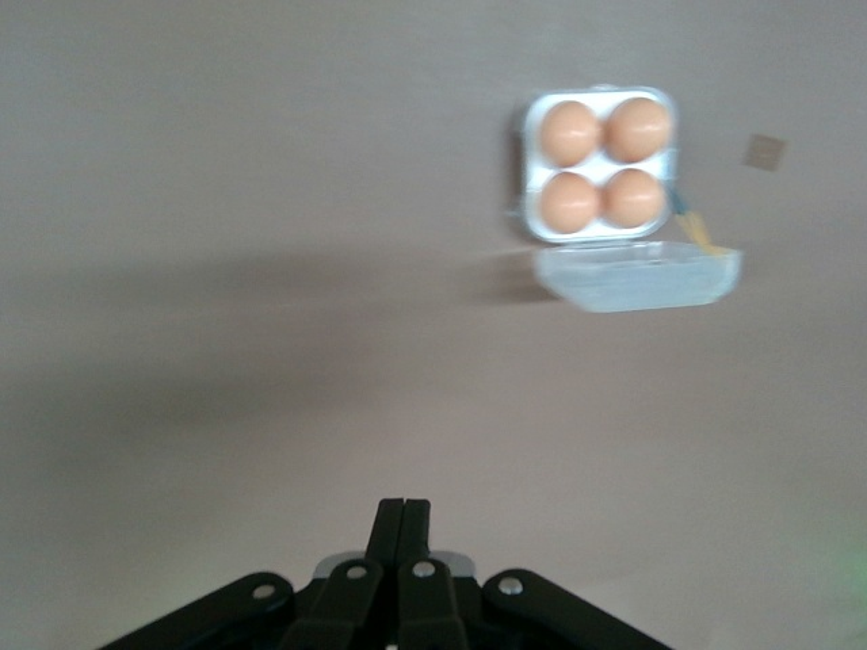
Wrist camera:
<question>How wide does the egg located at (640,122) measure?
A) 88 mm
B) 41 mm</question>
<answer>B</answer>
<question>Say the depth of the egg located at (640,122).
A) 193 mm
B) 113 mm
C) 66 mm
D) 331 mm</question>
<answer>D</answer>
